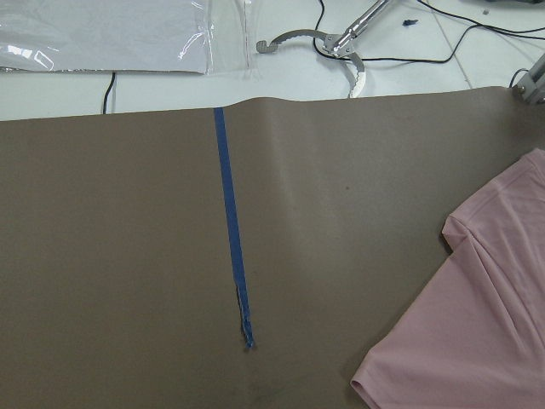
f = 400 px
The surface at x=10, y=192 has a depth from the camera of 37.3 centimetres.
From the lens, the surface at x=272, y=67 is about 61.6 centimetres away.
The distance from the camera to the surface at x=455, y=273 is 37.2 centimetres.
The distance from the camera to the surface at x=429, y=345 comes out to 33.9 centimetres.
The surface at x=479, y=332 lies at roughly 34.8 centimetres from the camera.
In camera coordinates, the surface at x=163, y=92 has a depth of 57.5 centimetres.
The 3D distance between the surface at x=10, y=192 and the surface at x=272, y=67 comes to 40.1 centimetres.
